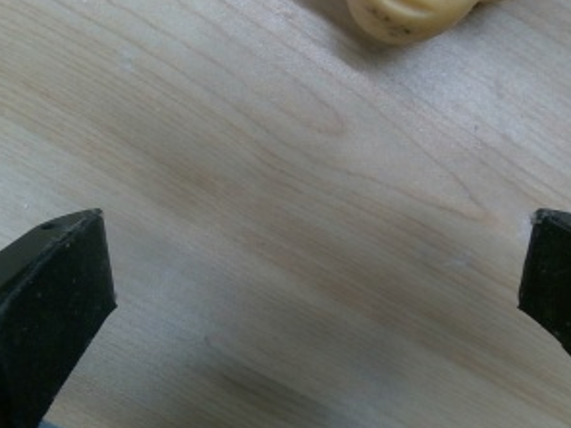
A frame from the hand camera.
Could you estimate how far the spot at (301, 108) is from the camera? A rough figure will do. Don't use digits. one hundred fourteen millimetres
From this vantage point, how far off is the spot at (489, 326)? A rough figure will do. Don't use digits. one hundred twenty-three millimetres
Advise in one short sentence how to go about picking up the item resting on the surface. Move the gripper toward the top edge of the view so the rounded yellowish object is between the fingers, then close them gently.
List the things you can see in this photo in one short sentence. A rounded yellowish object sits at the top edge of a light wood-grain surface, with two black gripper fingers at the sides.
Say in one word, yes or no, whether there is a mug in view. No
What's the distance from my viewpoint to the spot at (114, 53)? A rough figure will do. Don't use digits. one hundred thirteen millimetres
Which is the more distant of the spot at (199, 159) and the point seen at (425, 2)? the spot at (199, 159)
